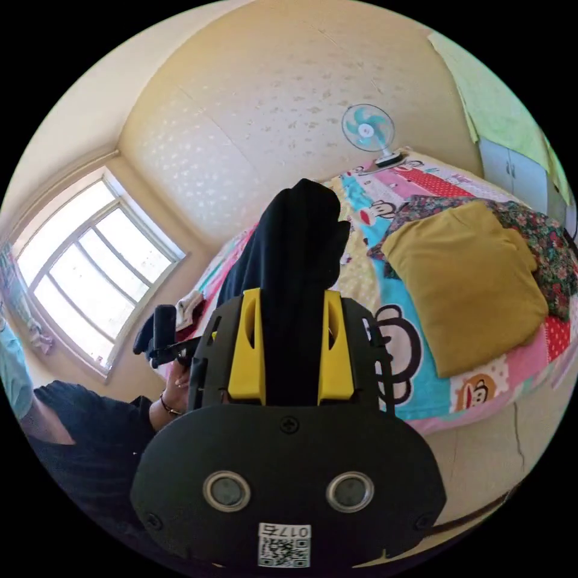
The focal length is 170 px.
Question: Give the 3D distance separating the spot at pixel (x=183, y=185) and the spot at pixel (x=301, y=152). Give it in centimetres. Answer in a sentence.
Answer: The direct distance between the spot at pixel (x=183, y=185) and the spot at pixel (x=301, y=152) works out to 148 cm.

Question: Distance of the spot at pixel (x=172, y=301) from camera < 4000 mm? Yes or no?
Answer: yes

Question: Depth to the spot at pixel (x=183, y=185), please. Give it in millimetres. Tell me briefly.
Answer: The spot at pixel (x=183, y=185) sits 1607 mm from the camera.

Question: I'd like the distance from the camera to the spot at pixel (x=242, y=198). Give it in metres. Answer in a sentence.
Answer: The spot at pixel (x=242, y=198) is at a depth of 1.67 m.

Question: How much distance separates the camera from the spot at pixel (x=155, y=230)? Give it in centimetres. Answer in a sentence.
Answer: From where the picture was taken, the spot at pixel (x=155, y=230) is about 185 cm away.

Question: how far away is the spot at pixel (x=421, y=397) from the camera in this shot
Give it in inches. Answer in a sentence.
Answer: Relative to the camera, the spot at pixel (x=421, y=397) sits at a depth of 8 in.

